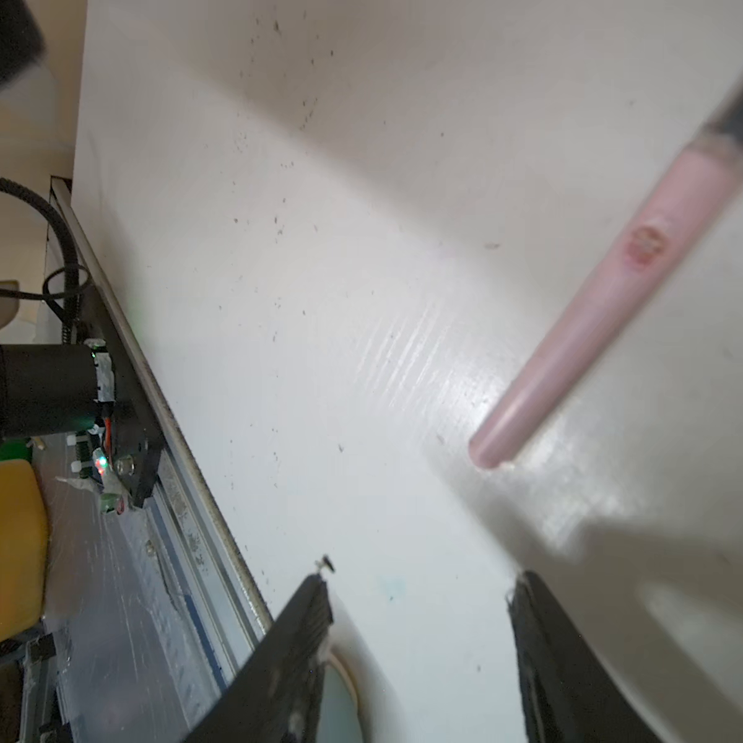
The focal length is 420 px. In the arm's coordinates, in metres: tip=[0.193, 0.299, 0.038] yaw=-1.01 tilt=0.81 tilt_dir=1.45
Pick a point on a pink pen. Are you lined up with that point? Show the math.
Pink pen: pixel (709, 171)
Going straight down, the gripper lands at: (487, 549)
Gap right in the picture: about 0.054 m
Gap up in the picture: about 0.086 m
Picture right, in the arm's axes = (cos(yaw), sin(yaw)) = (cos(-1.01), sin(-1.01)) = (0.532, -0.847)
Picture up, in the arm's axes = (-sin(yaw), cos(yaw)) = (0.847, 0.532)
Move = gap right * picture right + gap up * picture up = 0.054 * (0.532, -0.847) + 0.086 * (0.847, 0.532) = (0.102, 0.000) m
New position = tip + move = (0.193, 0.299) + (0.102, 0.000) = (0.295, 0.299) m
Length of the move = sqrt(0.102^2 + 0.000^2) = 0.102 m
Lined up (within 0.02 m)? 0.102 >= 0.02, so no
